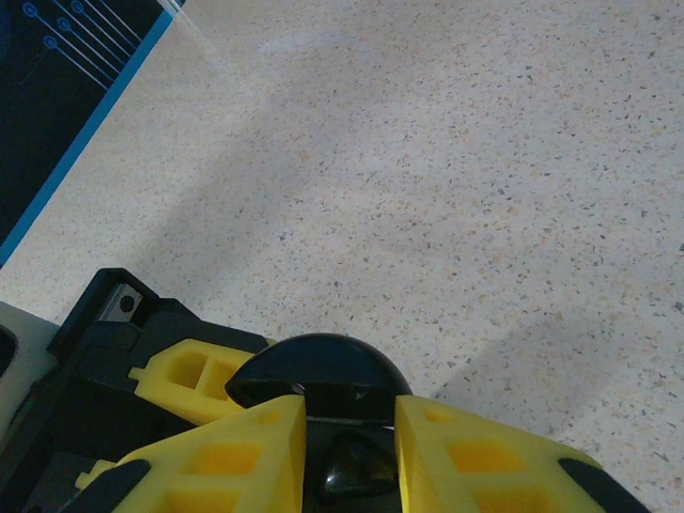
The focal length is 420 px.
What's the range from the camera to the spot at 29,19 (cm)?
60.8

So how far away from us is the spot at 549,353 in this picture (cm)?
21.1

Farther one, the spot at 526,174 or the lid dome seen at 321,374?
spot at 526,174

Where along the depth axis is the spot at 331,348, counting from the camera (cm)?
9.7

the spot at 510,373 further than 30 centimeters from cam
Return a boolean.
false

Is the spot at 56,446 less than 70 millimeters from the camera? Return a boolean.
false

